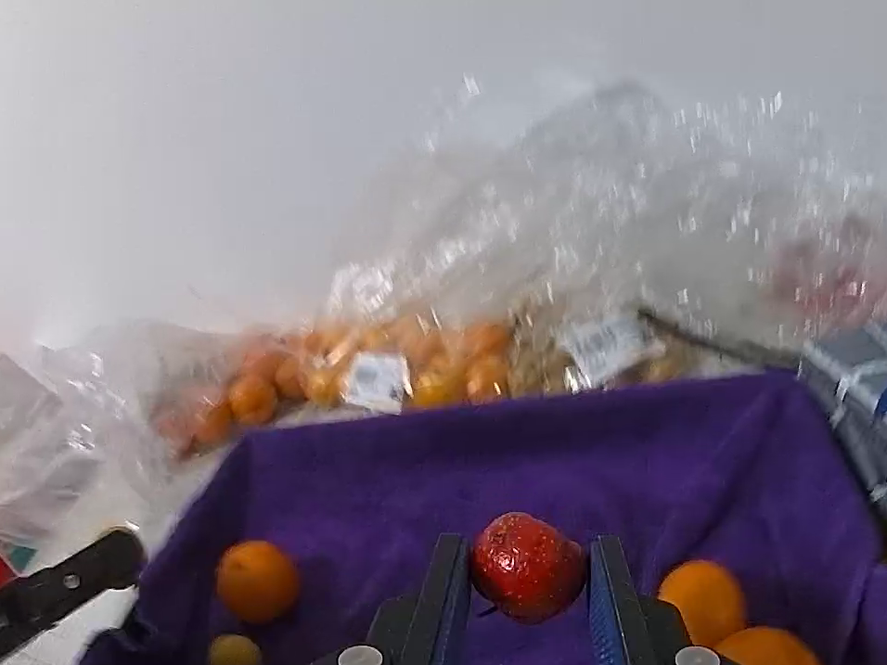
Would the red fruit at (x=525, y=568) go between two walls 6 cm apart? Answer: yep
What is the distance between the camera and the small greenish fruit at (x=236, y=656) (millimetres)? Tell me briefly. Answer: The camera sees the small greenish fruit at (x=236, y=656) at a depth of 210 mm.
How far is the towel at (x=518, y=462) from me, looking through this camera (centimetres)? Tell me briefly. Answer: The towel at (x=518, y=462) sits 30.0 cm from the camera.
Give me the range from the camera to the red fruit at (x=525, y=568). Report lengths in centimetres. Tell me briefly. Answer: The camera is separated from the red fruit at (x=525, y=568) by 10.8 cm.
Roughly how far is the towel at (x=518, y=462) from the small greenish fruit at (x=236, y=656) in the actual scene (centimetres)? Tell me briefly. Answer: Going straight from the towel at (x=518, y=462) to the small greenish fruit at (x=236, y=656) covers 17.2 cm.
